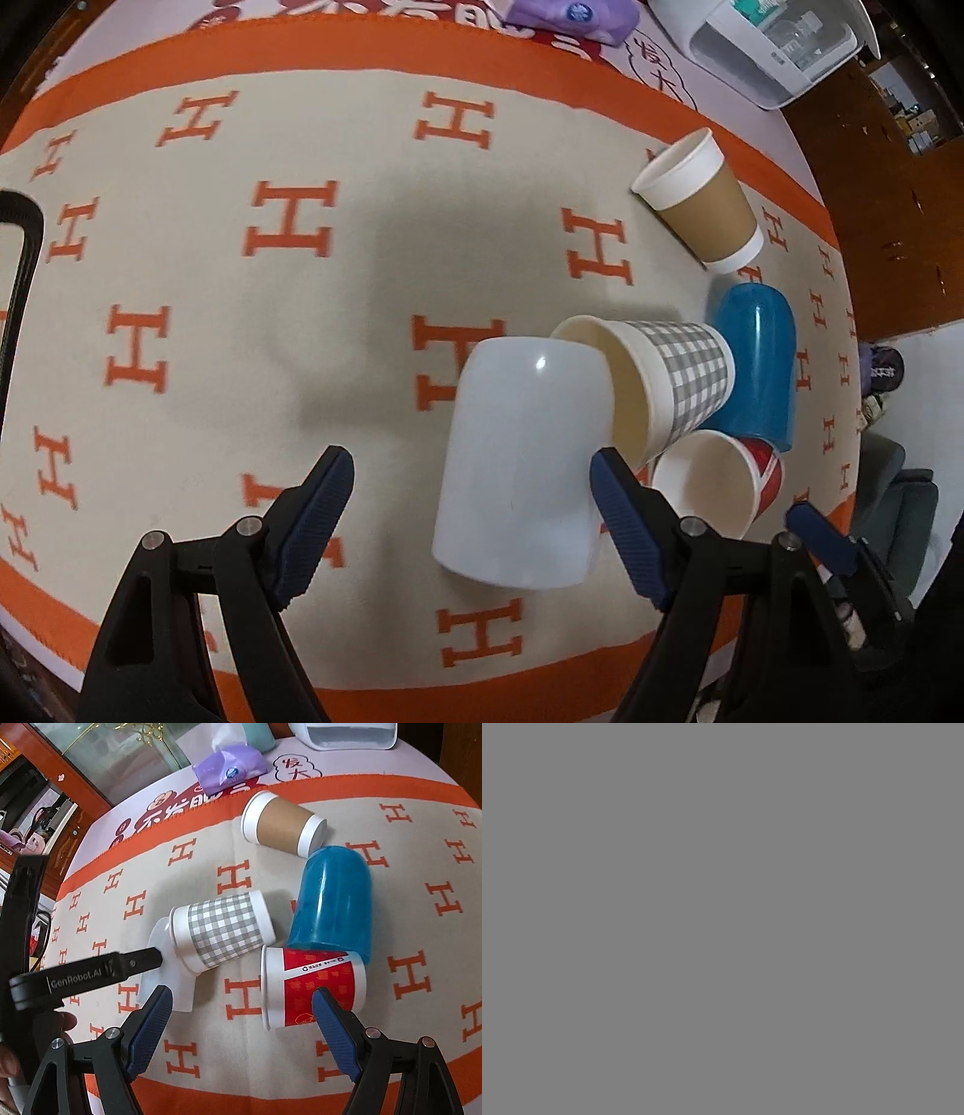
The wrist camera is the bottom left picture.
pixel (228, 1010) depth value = 0.21m
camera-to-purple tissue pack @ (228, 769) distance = 0.35m
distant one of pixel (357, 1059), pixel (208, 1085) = pixel (208, 1085)
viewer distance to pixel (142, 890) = 0.34m
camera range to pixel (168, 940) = 0.18m
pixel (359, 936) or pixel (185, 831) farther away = pixel (185, 831)
